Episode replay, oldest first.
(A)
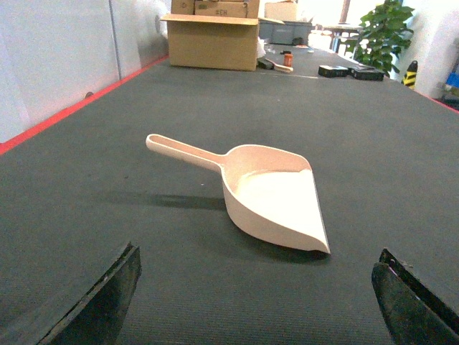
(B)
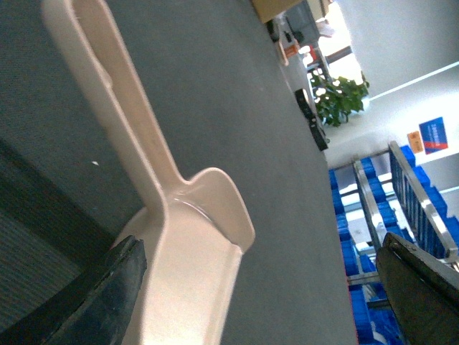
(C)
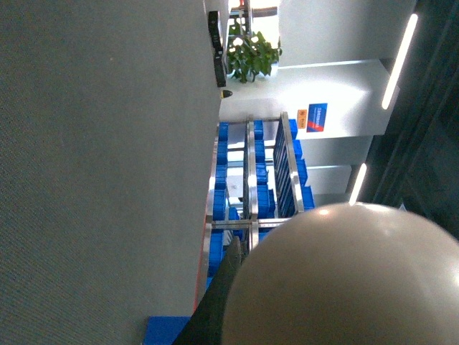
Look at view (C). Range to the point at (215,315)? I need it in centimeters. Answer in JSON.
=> {"value_cm": 8.1}
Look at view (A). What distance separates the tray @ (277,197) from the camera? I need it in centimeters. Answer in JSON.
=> {"value_cm": 47.8}
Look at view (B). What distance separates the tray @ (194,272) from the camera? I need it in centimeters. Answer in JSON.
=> {"value_cm": 27.2}
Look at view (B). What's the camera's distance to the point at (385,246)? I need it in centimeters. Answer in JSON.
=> {"value_cm": 10.0}
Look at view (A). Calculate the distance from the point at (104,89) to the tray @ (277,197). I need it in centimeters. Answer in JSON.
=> {"value_cm": 98.4}
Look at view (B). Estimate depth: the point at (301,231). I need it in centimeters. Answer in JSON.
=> {"value_cm": 67.3}
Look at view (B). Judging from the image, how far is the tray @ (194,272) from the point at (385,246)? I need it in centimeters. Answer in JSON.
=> {"value_cm": 20.6}
